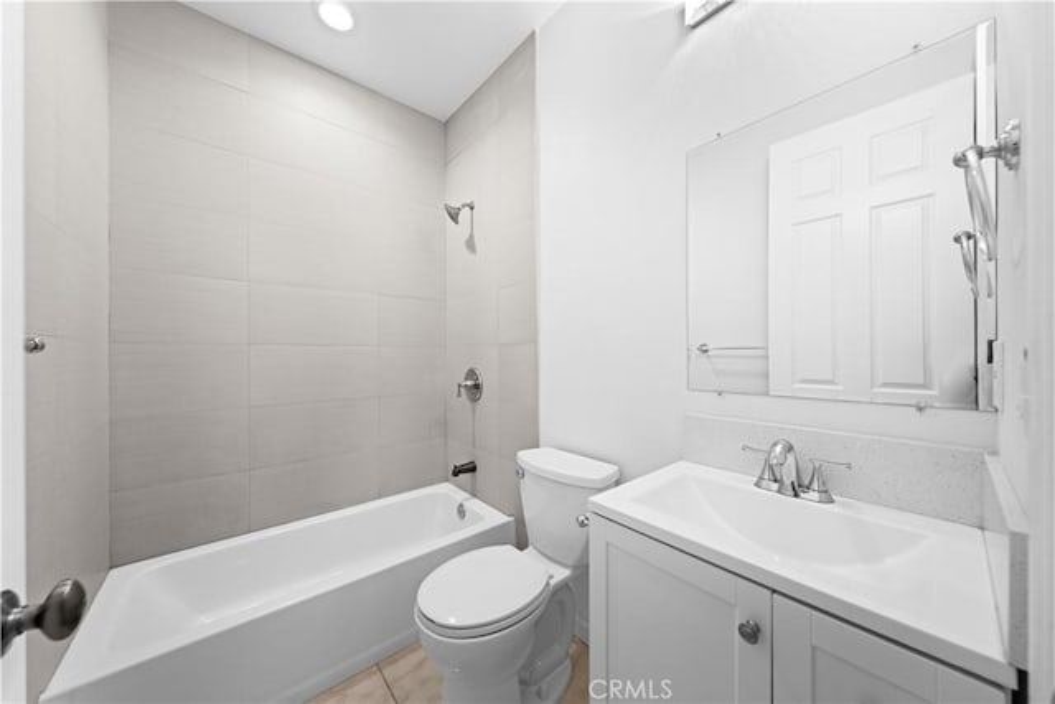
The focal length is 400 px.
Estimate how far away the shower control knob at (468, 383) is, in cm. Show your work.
Opposite edges: (471, 366), (471, 403)
Actual size ~ 19.8 cm
Size in pixels = 403 - 366 = 37 px
Depth = focal length * actual size / size in pixels = 400 * 19.8 / 37 = 214.1 cm
